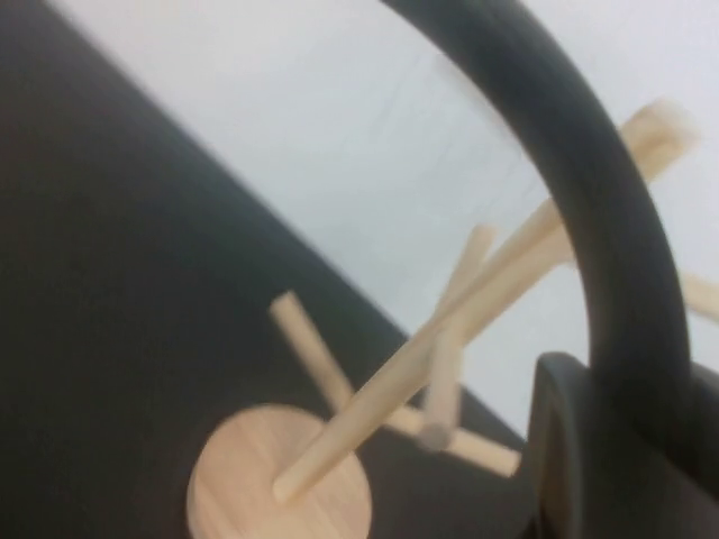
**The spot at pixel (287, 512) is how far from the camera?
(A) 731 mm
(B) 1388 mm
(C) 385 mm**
(C)

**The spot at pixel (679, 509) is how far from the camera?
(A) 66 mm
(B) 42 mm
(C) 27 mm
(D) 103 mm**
(A)

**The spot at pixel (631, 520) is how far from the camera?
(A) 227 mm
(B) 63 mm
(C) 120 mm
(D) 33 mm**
(B)

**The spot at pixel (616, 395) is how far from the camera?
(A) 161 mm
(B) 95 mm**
(B)

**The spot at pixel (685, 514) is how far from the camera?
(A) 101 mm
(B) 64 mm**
(B)

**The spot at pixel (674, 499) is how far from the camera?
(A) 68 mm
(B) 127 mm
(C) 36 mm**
(A)

